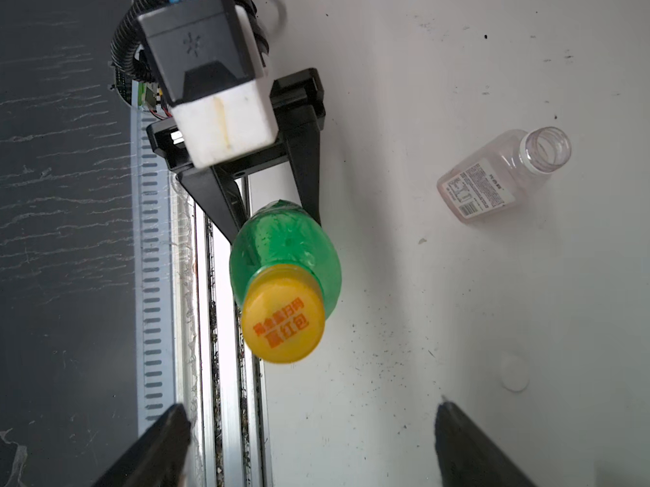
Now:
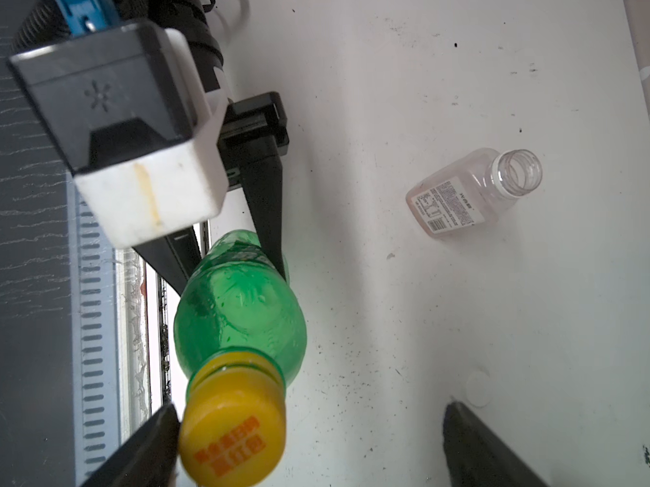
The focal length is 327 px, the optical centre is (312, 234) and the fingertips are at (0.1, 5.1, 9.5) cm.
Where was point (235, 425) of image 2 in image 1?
[285, 304]
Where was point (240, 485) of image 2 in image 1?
[288, 358]
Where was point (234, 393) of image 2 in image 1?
[283, 280]
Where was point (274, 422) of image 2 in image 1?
[317, 308]
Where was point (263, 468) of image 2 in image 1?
[306, 344]
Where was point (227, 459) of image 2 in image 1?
[279, 333]
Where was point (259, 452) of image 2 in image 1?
[304, 329]
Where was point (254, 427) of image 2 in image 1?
[299, 307]
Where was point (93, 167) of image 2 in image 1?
[185, 100]
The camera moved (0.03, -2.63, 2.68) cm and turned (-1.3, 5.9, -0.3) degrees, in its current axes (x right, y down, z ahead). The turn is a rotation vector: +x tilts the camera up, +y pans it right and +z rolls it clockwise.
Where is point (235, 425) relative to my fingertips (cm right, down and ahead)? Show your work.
In image 1: (285, 304)
Lens distortion: small
Corrected for the turn = (285, 304) rotated by (1.3, -5.9, 0.3) degrees = (251, 297)
Shift in y = 297 - 425 = -128 px
Pixels from centre = 297 - 234 = 63 px
Depth = (focal length * move down - pixels from centre * move ahead) / shift = (327 * (-2.63) - 63 * 2.68) / (-128) = (-860.01 - 168.84) / (-128) = -1028.85 / (-128) = 8.0 cm
Right of the camera: about -1.9 cm
Down from the camera: about 4.4 cm
From the fingertips = (right, down, depth) - fingertips = (-1.9, 4.4, 8.0) - (0.1, 5.1, 9.5) = (-2.0, -0.7, -1.5) cm
Between the fingers? maybe
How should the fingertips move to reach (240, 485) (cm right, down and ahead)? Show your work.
In image 1: (288, 358)
Lens distortion: small
Corrected for the turn = (288, 358) rotated by (1.3, -5.9, 0.3) degrees = (253, 351)
Shift in y = 351 - 485 = -134 px
Pixels from centre = 351 - 234 = 117 px
Depth = (focal length * move down - pixels from centre * move ahead) / shift = (327 * (-2.63) - 117 * 2.68) / (-134) = (-860.01 - 313.56) / (-134) = -1173.57 / (-134) = 8.8 cm
Right of the camera: about -1.9 cm
Down from the camera: about 6.4 cm
From the fingertips = (right, down, depth) - fingertips = (-1.9, 6.4, 8.8) - (0.1, 5.1, 9.5) = (-2.0, 1.3, -0.7) cm
Between the fingers? yes
